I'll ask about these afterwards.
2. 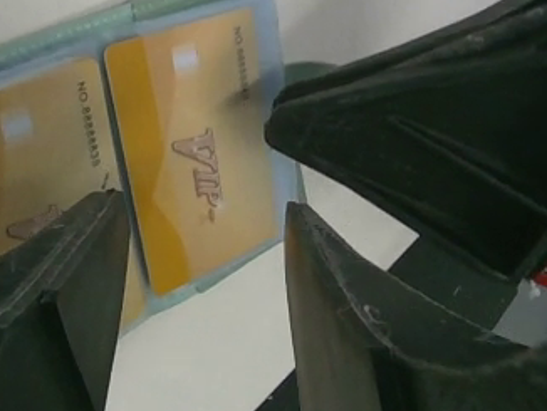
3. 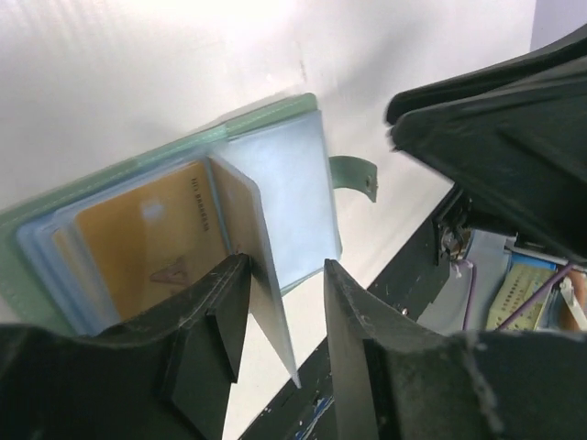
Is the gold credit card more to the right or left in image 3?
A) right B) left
B) left
